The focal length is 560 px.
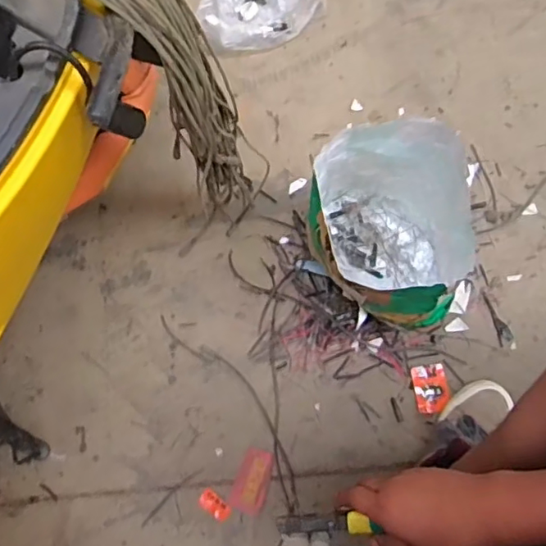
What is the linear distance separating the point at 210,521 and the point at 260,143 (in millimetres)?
613

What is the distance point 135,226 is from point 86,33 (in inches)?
21.58

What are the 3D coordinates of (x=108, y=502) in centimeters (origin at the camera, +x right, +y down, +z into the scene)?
(-24.3, 33.9, 83.3)

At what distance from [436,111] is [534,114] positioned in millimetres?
171

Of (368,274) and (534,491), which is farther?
(368,274)

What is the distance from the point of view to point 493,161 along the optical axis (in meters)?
0.961

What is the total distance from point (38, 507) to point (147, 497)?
16.3 centimetres

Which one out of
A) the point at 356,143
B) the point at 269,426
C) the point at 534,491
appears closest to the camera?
the point at 534,491

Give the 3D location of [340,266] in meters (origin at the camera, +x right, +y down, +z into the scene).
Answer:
(0.110, -0.011, 0.913)

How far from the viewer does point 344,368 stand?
0.883 metres

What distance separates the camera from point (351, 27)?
1.045 meters

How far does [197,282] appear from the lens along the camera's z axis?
0.929 meters

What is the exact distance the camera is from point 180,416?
0.870 m

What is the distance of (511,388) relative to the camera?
859 mm

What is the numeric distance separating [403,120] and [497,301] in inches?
13.90

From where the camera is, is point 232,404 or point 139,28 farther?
point 232,404

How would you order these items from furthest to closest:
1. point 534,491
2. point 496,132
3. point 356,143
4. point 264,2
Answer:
point 264,2 → point 496,132 → point 356,143 → point 534,491

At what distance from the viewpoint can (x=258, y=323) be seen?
2.958 feet

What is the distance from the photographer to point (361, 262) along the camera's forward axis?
0.906 metres

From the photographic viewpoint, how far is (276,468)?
2.745 ft

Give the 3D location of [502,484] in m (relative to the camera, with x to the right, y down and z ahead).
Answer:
(0.181, 0.167, 0.443)

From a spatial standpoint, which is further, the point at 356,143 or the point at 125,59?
the point at 356,143

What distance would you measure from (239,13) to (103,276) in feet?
1.815
